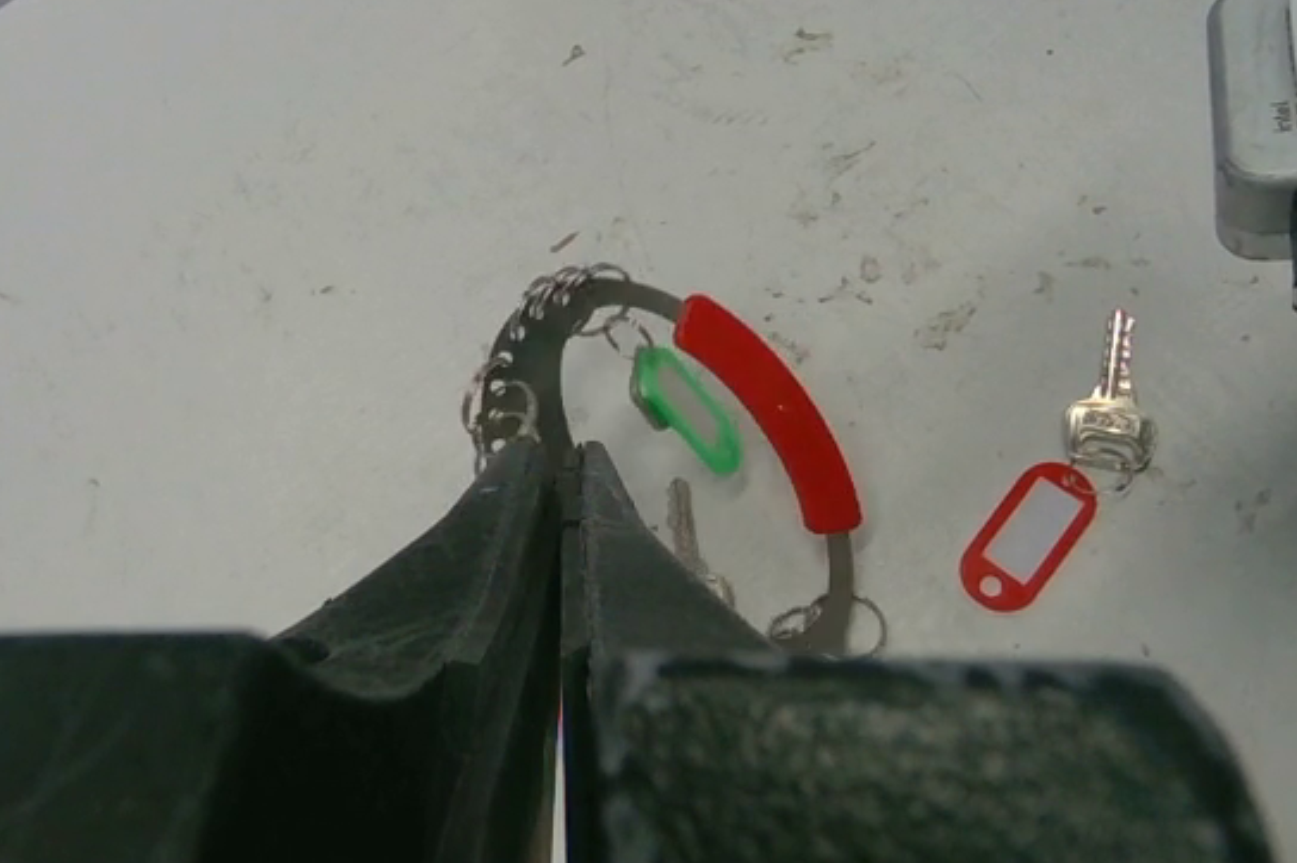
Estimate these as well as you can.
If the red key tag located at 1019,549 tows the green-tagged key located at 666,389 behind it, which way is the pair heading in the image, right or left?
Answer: right
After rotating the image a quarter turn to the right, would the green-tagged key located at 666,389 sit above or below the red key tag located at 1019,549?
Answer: above
